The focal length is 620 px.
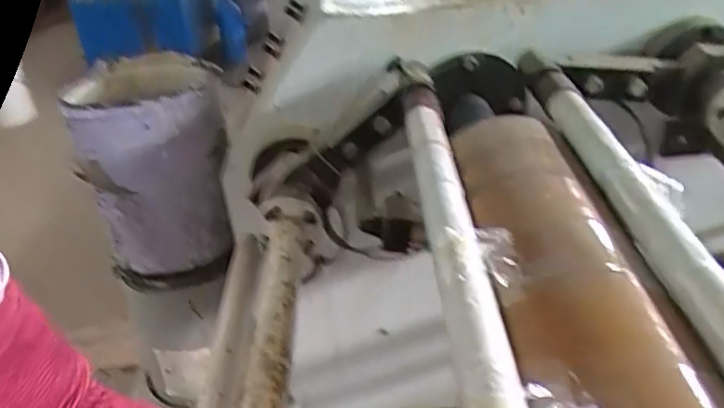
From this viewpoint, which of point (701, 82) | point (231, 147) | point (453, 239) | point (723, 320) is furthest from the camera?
point (231, 147)

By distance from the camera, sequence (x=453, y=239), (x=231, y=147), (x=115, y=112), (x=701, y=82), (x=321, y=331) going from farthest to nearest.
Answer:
(x=321, y=331) > (x=231, y=147) > (x=115, y=112) > (x=701, y=82) > (x=453, y=239)

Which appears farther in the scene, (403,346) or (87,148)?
(403,346)

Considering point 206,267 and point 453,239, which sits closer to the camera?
point 453,239

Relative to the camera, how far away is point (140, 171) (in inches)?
40.41

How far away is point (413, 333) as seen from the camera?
1.12 meters

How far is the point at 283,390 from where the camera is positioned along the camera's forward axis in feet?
1.97

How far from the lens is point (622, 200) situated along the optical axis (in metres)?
0.56

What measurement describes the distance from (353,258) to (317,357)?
1.060ft

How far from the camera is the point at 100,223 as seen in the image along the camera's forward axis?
115.3cm

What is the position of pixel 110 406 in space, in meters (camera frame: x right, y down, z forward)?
(-0.131, 0.105, 0.321)

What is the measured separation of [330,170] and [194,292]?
1.436 ft

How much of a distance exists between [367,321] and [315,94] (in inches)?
17.03

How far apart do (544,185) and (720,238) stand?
0.81 meters

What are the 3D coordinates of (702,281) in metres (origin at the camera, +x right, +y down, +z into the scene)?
(0.255, 0.058, 0.464)

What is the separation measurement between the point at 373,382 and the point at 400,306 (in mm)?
241

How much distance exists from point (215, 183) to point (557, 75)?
57.0 centimetres

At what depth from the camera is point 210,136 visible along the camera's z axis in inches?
43.21

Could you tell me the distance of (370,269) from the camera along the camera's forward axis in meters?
1.03

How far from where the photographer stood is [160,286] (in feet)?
3.80

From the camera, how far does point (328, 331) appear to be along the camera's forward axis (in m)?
1.19

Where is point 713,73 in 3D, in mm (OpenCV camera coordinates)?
(483, -180, 850)

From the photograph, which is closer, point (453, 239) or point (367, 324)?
point (453, 239)
